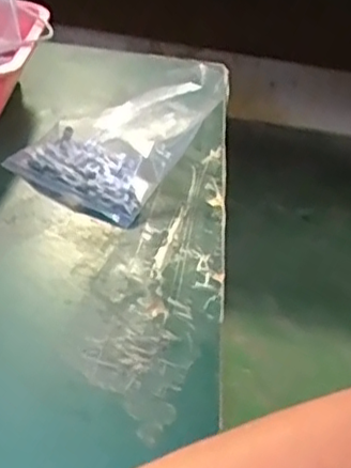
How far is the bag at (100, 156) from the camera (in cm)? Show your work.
Endpoints: (200, 62), (92, 212)
Physical size ~ 17.1 cm
Apparent size = sqrt((200 - 92)**2 + (212 - 62)**2) = 185 px
Focal length ~ 680 px
Depth = focal length * physical size / apparent size = 680 * 17.1 / 185 = 62.9 cm
